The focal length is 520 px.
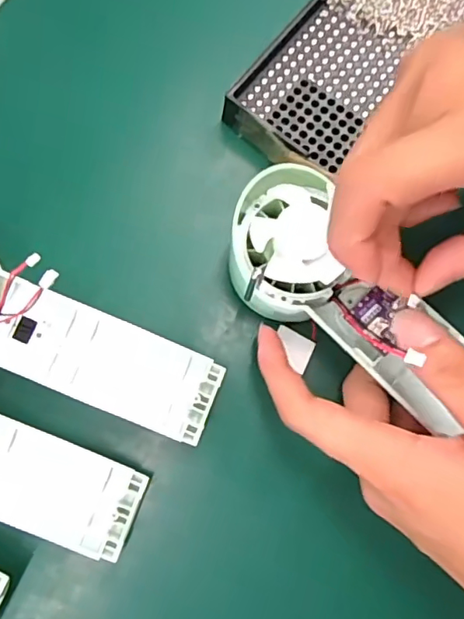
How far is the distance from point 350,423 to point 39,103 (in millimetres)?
261

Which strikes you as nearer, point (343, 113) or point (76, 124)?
point (343, 113)

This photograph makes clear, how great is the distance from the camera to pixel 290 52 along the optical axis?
0.29 meters

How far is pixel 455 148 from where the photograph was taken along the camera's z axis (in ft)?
0.57

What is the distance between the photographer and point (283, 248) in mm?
243

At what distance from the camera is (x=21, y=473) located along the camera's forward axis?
0.24 metres

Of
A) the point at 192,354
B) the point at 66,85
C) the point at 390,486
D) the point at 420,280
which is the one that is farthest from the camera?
the point at 66,85

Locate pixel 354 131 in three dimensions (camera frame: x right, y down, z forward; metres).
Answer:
(0.064, -0.095, 0.288)

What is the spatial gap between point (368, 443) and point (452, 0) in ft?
0.81

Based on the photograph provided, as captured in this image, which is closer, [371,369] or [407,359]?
[407,359]

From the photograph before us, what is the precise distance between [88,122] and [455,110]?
0.765 feet

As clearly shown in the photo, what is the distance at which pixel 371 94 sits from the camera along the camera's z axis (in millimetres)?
292

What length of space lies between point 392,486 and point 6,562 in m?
0.17

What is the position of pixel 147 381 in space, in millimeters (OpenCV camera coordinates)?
(-42, 35, 250)

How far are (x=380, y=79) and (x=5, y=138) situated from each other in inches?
8.59

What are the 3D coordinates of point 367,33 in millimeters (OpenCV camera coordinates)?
(73, -151, 298)

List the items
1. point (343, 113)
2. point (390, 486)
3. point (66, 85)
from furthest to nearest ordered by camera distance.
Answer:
point (66, 85) → point (343, 113) → point (390, 486)

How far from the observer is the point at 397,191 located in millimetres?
176

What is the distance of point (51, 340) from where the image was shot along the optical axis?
24.9 centimetres

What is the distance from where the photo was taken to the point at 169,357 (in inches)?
10.00

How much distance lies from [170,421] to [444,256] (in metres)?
0.14

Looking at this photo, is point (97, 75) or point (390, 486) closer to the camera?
point (390, 486)

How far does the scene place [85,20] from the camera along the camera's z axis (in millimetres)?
326
